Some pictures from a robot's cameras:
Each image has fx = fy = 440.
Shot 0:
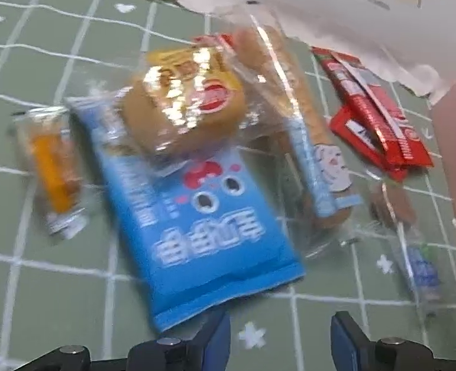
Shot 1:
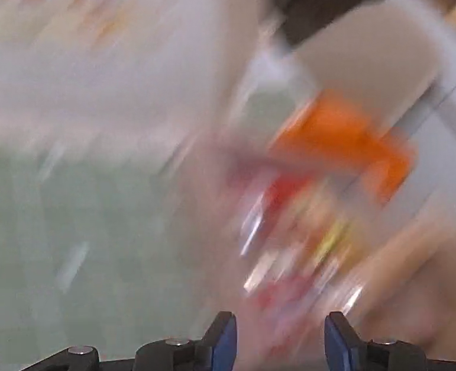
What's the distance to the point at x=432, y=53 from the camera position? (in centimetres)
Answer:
112.5 centimeters
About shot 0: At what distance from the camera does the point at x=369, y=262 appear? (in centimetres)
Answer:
26.7 centimeters
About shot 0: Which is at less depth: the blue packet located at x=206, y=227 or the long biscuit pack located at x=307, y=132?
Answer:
the blue packet
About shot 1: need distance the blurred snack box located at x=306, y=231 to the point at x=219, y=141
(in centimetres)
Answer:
10.8 centimeters
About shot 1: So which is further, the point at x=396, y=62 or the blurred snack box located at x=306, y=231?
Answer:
the point at x=396, y=62
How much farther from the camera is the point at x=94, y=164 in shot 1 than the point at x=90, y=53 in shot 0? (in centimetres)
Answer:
7.9 centimeters
